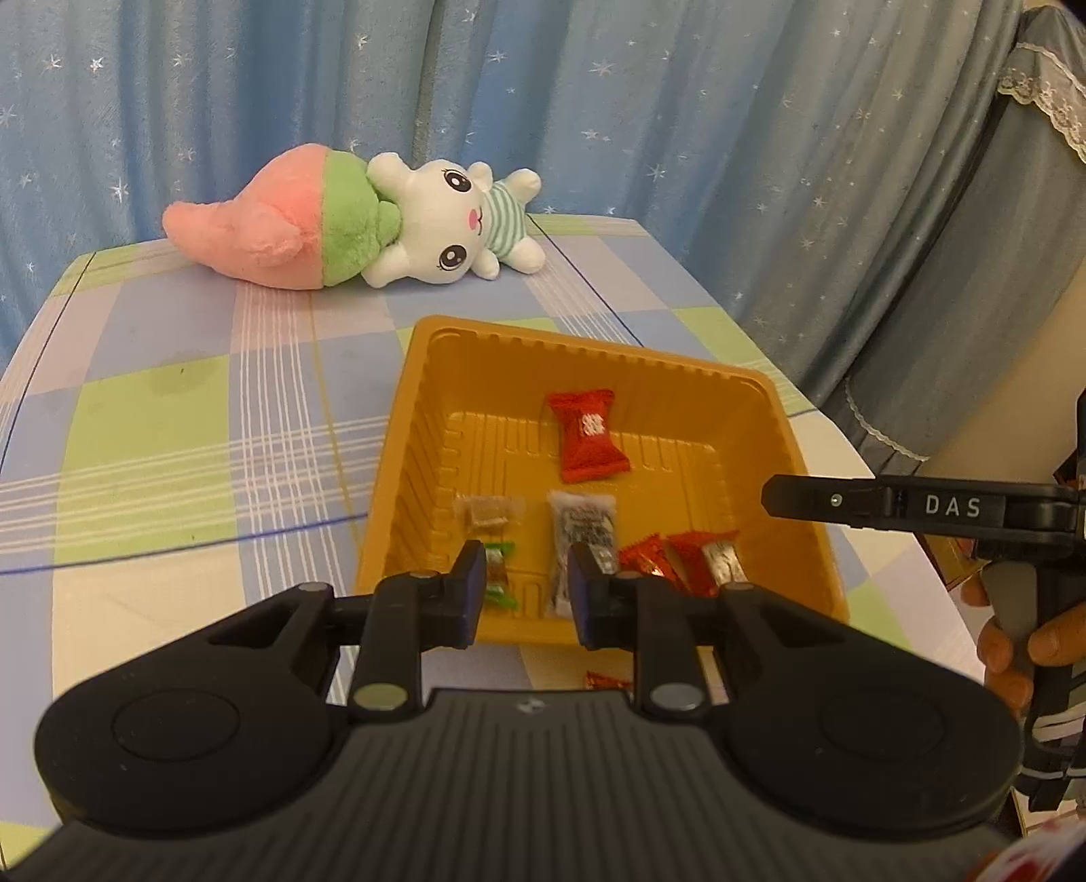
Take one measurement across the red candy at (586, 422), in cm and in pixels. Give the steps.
Physical size ≈ 6.3 cm
Edges: (581, 392), (597, 478)
Size in pixels = √((597 - 581)² + (478 - 392)²) = 87 px
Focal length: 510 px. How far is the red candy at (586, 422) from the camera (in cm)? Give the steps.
Distance from the camera = focal length × physical size / size in pixels = 510 × 6.3 / 87 = 36.9 cm
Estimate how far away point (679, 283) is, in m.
0.587
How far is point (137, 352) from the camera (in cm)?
34.7
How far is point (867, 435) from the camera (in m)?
1.163
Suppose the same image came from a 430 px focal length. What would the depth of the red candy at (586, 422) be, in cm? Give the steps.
Distance from the camera = focal length × physical size / size in pixels = 430 × 6.3 / 87 = 31.1 cm
